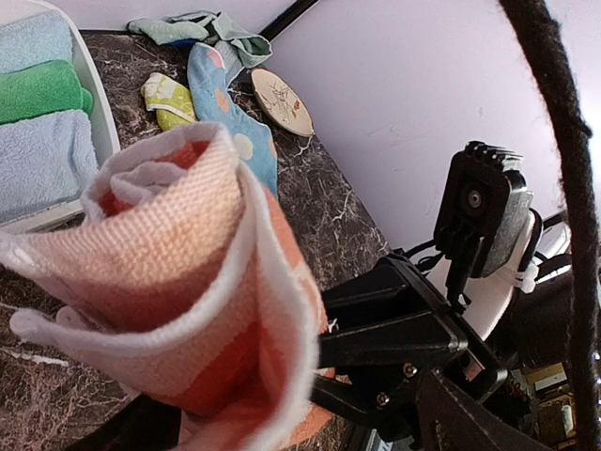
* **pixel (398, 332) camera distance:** 12.4 cm
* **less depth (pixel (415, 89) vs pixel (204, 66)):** pixel (204, 66)
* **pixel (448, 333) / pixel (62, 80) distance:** 33.0 cm
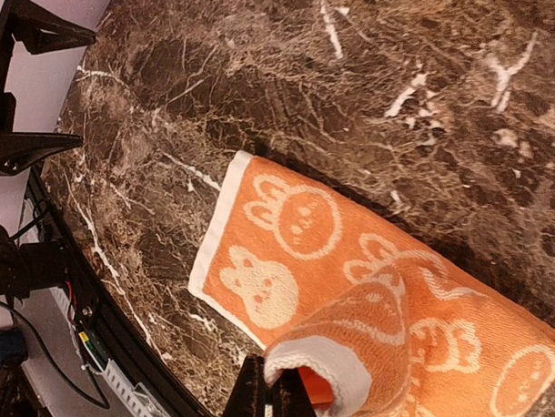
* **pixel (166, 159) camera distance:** 27.0 cm
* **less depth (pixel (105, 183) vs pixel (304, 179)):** pixel (304, 179)
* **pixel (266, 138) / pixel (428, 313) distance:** 16.0 cm
